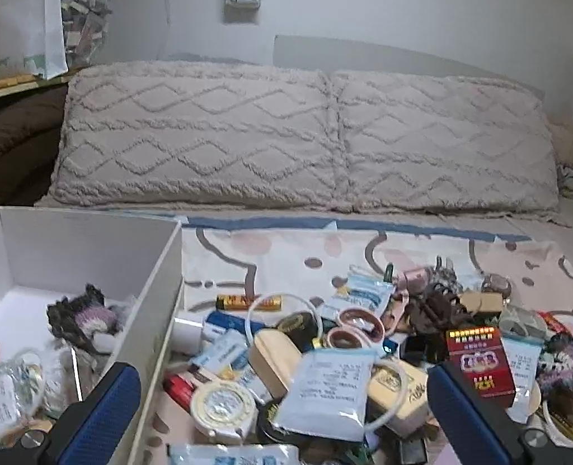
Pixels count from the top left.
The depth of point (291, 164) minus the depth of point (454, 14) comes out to -29.1 centimetres.
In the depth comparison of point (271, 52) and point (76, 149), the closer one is point (76, 149).
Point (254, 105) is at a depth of 72.2 centimetres.
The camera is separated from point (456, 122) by 76.4 centimetres.
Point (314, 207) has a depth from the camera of 70.1 centimetres.
